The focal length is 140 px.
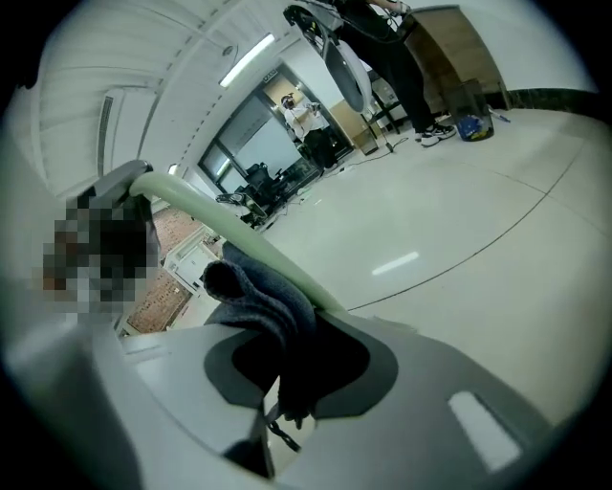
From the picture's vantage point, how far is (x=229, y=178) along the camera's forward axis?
3545 mm

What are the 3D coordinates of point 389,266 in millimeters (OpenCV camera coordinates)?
(191, 59, 306)

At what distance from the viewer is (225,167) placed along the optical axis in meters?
3.403

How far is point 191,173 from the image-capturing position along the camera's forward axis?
10.833ft

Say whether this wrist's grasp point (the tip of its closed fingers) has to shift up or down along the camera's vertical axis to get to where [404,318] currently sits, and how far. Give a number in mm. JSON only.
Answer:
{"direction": "down", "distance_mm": 78}

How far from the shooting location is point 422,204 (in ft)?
1.206

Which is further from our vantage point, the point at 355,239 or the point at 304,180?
the point at 304,180

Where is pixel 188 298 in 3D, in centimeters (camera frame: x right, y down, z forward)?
(-296.6, 143.4, 290.9)

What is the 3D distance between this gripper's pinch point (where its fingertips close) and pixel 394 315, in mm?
212

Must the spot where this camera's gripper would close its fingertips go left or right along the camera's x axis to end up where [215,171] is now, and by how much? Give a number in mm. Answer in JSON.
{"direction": "left", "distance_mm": 2601}

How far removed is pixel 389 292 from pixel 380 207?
370 mm

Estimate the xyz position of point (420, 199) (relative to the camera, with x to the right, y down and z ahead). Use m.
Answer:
(0.366, -0.134, 0.389)

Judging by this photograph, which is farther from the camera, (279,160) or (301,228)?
(279,160)

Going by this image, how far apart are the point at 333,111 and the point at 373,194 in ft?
8.885

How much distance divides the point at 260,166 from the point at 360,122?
2.206 metres

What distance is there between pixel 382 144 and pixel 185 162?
4.698 meters

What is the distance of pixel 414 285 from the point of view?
0.233 m

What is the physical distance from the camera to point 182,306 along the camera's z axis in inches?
104.88

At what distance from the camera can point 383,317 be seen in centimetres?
22.8

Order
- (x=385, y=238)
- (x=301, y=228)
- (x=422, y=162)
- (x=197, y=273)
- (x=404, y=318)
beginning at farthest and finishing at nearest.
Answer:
(x=197, y=273), (x=301, y=228), (x=422, y=162), (x=385, y=238), (x=404, y=318)

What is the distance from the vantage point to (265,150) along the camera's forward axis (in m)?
3.078

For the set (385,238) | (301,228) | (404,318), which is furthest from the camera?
(301,228)

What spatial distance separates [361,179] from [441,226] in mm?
768

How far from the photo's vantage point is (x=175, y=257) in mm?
1585

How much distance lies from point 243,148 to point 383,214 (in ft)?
12.872

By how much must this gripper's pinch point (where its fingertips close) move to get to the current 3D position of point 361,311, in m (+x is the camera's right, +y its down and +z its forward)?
(0.120, 0.091, 0.163)

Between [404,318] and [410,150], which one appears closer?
[404,318]
